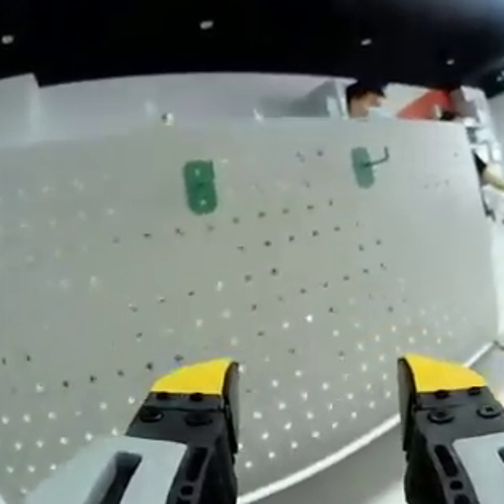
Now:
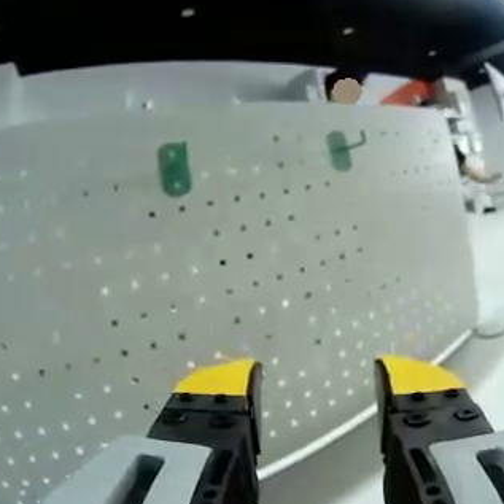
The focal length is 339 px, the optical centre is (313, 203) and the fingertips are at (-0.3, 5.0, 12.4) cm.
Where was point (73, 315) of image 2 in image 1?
[98, 329]
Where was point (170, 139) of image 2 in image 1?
[195, 156]
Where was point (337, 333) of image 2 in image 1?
[360, 346]
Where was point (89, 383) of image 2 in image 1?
[114, 395]
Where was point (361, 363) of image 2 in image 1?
[383, 376]
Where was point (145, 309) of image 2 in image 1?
[170, 324]
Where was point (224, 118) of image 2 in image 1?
[248, 135]
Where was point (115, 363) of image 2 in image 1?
[139, 376]
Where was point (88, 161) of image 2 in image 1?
[113, 179]
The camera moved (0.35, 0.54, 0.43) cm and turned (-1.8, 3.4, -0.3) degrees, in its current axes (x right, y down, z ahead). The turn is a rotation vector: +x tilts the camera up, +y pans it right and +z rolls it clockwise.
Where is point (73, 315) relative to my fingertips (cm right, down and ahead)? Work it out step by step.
Match in image 1: (98, 329)
Lens distortion: too large to triangulate
Estimated depth ≈ 20.1 cm
Right of the camera ≈ -18.4 cm
Down from the camera ≈ 8.6 cm
From the fingertips = (right, down, depth) - fingertips = (-18.4, 8.6, 20.1) - (-0.3, 5.0, 12.4) = (-18.1, 3.6, 7.7) cm
Between the fingers? no
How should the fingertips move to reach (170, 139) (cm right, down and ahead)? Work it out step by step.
Match in image 1: (195, 156)
Lens distortion: too large to triangulate
Estimated depth ≈ 26.4 cm
Right of the camera ≈ -12.0 cm
Down from the camera ≈ -5.4 cm
From the fingertips = (right, down, depth) - fingertips = (-12.0, -5.4, 26.4) - (-0.3, 5.0, 12.4) = (-11.7, -10.4, 14.0) cm
Between the fingers? no
